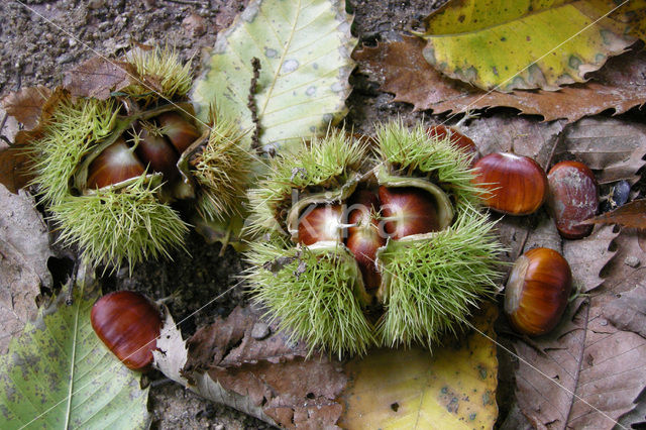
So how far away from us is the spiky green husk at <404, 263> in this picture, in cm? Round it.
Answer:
27 cm.
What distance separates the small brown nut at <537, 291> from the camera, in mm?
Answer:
302 mm.
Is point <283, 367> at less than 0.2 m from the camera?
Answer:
Nope.
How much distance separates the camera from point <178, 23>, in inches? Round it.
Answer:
14 in.
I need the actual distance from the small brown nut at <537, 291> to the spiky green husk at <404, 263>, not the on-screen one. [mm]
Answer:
59 mm.
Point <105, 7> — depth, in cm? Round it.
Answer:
36 cm.
